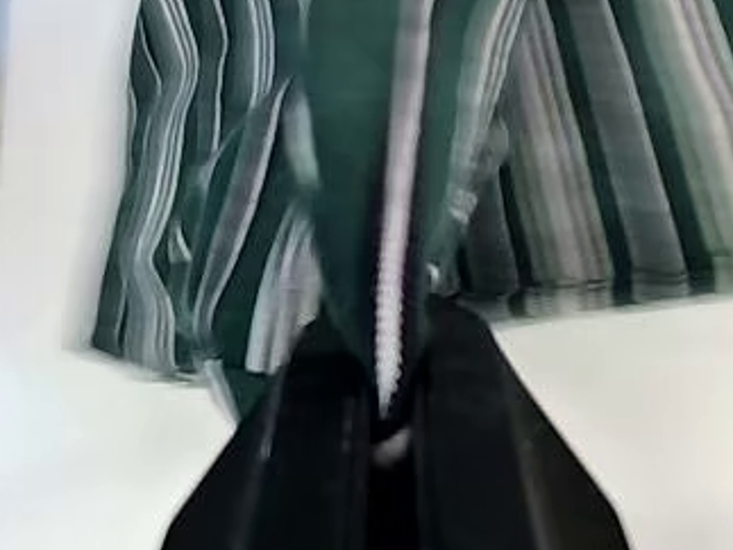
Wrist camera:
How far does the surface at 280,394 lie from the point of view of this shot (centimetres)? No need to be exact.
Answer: About 7 centimetres.
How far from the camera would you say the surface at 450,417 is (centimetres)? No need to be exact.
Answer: The surface at 450,417 sits about 7 centimetres away.
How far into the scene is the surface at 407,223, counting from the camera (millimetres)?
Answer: The camera is 80 millimetres from the surface at 407,223.
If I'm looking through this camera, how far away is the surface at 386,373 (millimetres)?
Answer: Roughly 73 millimetres from the viewpoint.
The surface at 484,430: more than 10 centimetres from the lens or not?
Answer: no
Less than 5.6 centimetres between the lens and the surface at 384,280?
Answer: no
